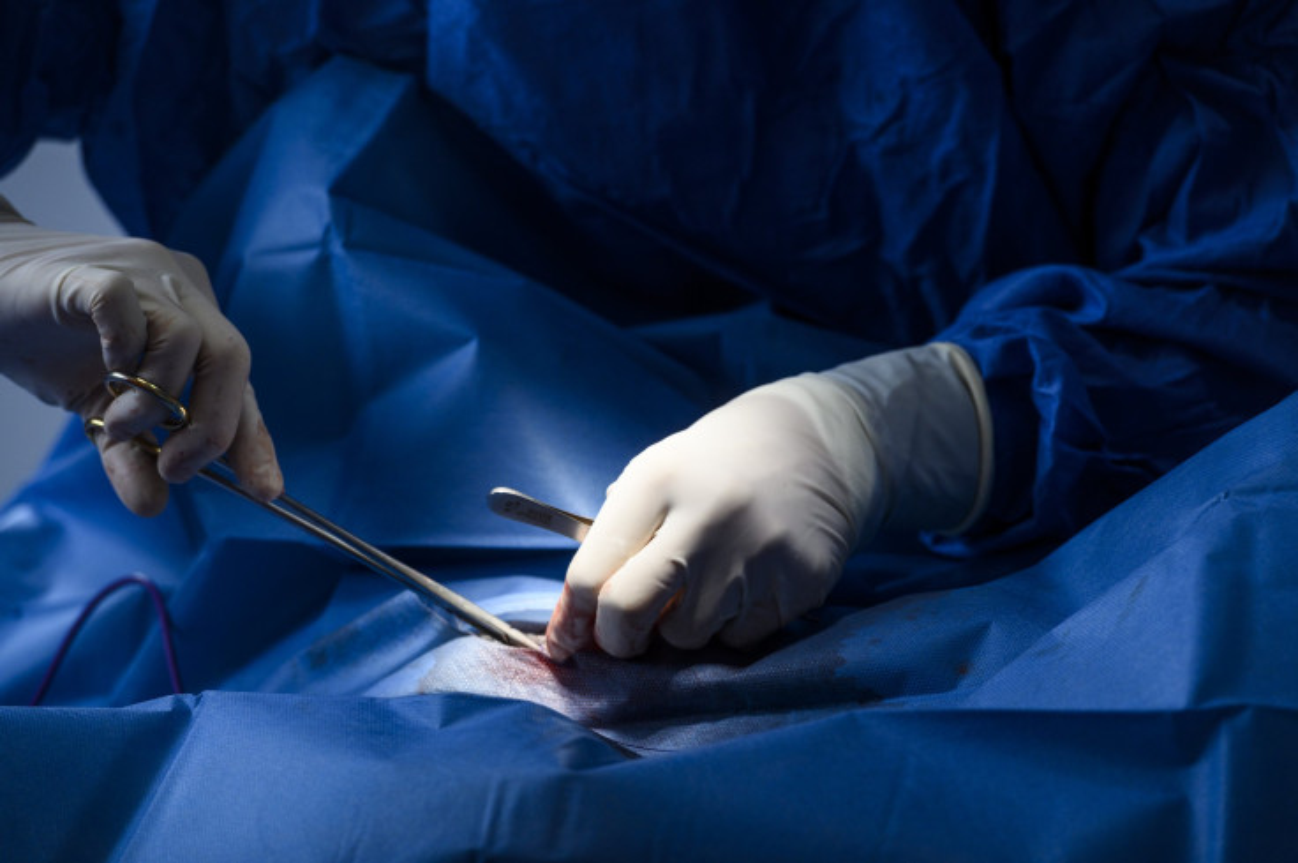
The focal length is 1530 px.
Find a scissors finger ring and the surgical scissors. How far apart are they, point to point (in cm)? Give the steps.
Scissors finger ring: pixel (152, 390), depth ~ 56.5 cm
Surgical scissors: pixel (318, 521), depth ~ 61.5 cm
Difference across the image ~ 7.2 cm
Depth difference = 61.5 - 56.5 = 5.0 cm
Total distance = sqrt(difference across the image**2 + depth difference**2) = sqrt(7.2**2 + 5.0**2) = 8.8 cm
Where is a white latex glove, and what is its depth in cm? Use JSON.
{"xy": [776, 502], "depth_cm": 60.1}
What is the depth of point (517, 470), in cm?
67.1
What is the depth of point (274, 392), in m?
0.70
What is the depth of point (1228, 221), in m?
0.66
